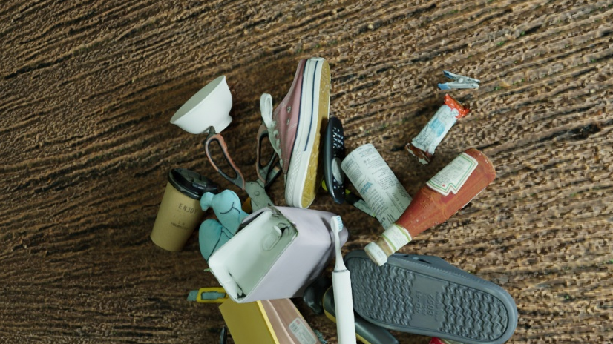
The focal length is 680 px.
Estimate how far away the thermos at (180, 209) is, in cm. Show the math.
Edge pixels: (197, 172), (159, 247)
True span across the view: about 14.4 cm
Apparent span = sqrt((197 - 159)^2 + (247 - 172)^2) = 84 px
Depth = focal length * true span / apparent span = 680 * 14.4 / 84 = 116.6 cm
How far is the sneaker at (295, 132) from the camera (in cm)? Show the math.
Edge pixels: (301, 59), (293, 207)
True span across the view: about 22.8 cm
Apparent span = sqrt((301 - 293)^2 + (207 - 59)^2) = 148 px
Depth = focal length * true span / apparent span = 680 * 22.8 / 148 = 104.8 cm
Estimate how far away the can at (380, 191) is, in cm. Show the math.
Edge pixels: (352, 151), (399, 217)
True span across the view: about 12.1 cm
Apparent span = sqrt((399 - 352)^2 + (217 - 151)^2) = 81 px
Depth = focal length * true span / apparent span = 680 * 12.1 / 81 = 101.6 cm
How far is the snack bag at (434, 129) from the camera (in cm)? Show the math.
Edge pixels: (458, 102), (416, 157)
True span across the view: about 10.1 cm
Apparent span = sqrt((458 - 416)^2 + (157 - 102)^2) = 69 px
Depth = focal length * true span / apparent span = 680 * 10.1 / 69 = 99.5 cm
